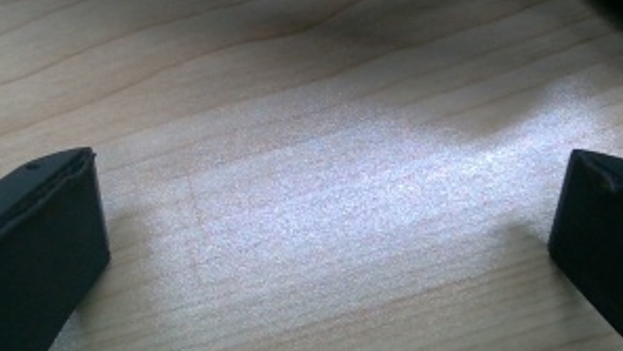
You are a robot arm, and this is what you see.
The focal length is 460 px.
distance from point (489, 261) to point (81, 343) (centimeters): 9
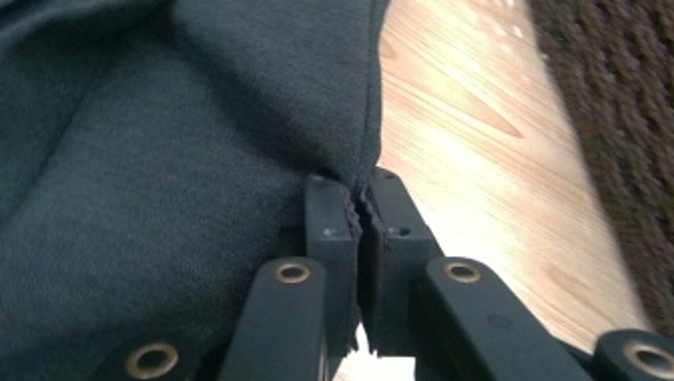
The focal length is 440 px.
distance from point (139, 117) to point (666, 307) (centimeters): 22
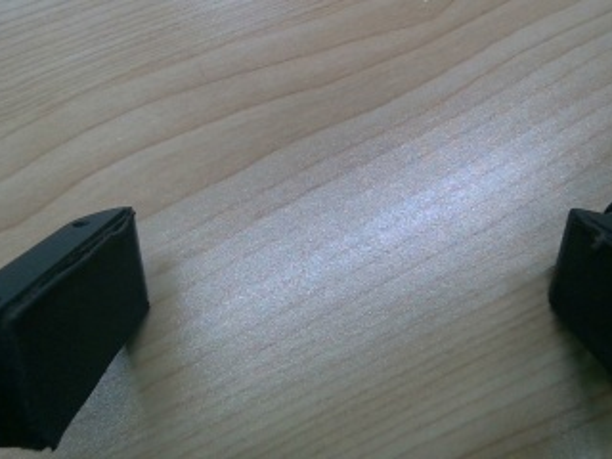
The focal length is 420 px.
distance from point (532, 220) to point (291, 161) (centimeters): 6
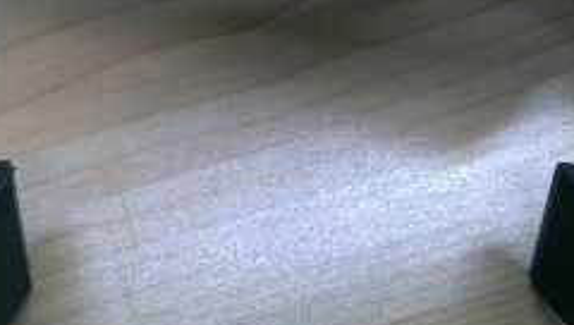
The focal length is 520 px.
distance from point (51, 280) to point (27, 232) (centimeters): 1
